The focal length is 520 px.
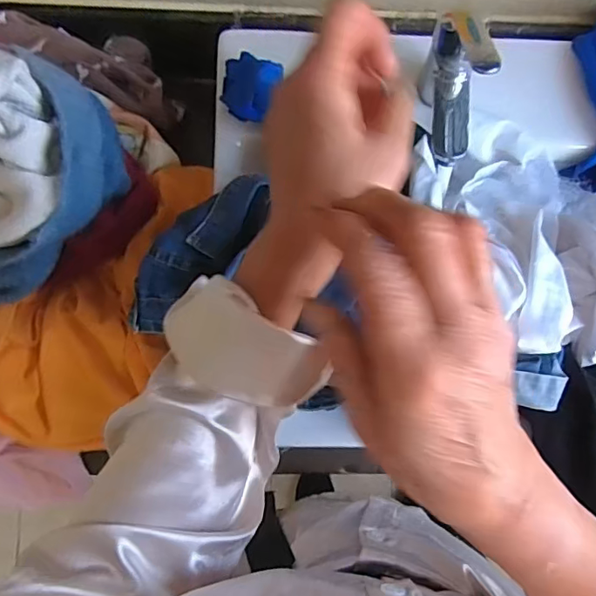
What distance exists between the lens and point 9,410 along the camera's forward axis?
591 mm

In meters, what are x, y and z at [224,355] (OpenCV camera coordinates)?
(-0.035, 0.032, 0.271)

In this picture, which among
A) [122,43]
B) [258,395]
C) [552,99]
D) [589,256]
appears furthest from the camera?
[122,43]

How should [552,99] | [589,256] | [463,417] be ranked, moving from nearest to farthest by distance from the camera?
[463,417] < [589,256] < [552,99]

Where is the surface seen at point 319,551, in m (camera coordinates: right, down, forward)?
(0.015, 0.177, 0.340)

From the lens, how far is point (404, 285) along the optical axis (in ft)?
0.641

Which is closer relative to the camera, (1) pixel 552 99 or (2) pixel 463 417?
(2) pixel 463 417

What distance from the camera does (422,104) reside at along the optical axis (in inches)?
21.62

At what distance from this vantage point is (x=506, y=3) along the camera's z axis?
586mm

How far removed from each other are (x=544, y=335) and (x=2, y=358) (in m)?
0.543

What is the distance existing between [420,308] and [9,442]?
566 mm

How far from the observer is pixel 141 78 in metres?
0.652

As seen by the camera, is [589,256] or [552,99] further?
[552,99]

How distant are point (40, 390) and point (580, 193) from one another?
622 millimetres

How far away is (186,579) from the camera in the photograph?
0.904 ft

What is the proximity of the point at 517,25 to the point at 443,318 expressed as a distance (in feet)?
1.793

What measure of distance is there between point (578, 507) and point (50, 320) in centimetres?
56.2

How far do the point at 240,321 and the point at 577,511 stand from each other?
20.2 cm

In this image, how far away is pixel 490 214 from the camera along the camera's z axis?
519mm

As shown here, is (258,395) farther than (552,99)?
No

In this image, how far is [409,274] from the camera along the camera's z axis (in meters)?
0.198

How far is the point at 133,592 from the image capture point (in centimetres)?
25.0

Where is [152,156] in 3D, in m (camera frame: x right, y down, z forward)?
(-0.156, -0.150, 0.648)
